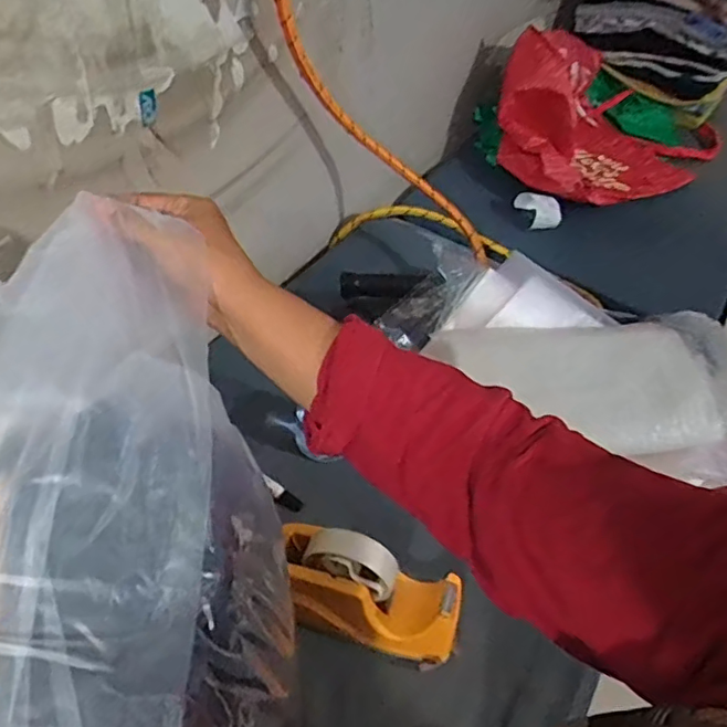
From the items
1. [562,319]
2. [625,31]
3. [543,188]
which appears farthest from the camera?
[625,31]

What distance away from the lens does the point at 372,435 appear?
38.2cm

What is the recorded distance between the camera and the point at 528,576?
1.103 feet

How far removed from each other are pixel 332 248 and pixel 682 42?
1.041m

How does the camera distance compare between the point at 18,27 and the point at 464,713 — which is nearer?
the point at 18,27

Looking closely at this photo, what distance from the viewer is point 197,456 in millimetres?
339

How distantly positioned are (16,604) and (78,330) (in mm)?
145

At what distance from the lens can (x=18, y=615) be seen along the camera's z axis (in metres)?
0.276

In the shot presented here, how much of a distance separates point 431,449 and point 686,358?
0.565m

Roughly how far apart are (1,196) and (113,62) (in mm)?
142

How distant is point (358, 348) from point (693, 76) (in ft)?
4.750

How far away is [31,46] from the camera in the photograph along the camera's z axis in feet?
1.480

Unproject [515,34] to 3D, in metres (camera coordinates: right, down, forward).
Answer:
(0.298, -0.646, 1.219)

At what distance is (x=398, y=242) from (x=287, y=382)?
26.17 inches

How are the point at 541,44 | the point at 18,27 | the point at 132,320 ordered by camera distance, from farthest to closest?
the point at 541,44, the point at 18,27, the point at 132,320

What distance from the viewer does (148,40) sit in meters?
0.532

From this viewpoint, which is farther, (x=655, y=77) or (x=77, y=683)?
(x=655, y=77)

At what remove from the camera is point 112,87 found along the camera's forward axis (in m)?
0.522

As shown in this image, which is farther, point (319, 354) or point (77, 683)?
point (319, 354)

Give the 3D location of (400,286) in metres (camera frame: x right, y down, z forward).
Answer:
(0.048, -0.099, 0.801)

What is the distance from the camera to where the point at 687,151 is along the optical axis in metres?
1.332

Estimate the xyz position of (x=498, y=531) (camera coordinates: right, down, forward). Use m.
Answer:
(0.076, 0.095, 0.351)

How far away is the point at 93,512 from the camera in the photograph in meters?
0.303
